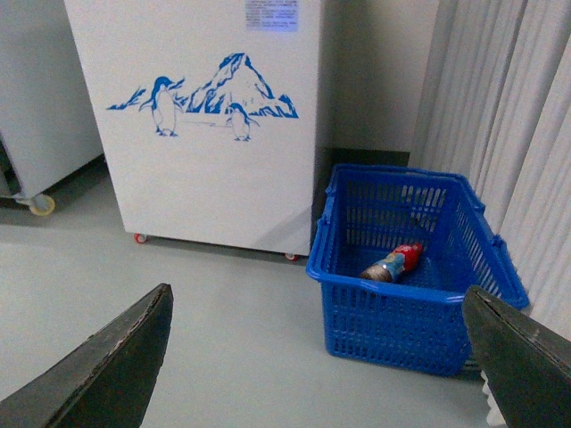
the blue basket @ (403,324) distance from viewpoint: 603 millimetres
